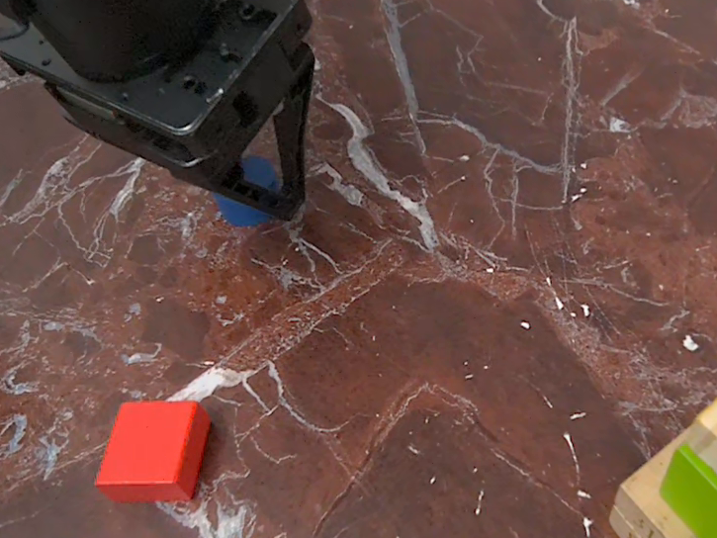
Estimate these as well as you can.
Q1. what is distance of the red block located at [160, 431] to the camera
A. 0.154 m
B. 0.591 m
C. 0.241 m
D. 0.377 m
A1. C

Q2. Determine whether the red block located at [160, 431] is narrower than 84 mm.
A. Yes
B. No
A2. A

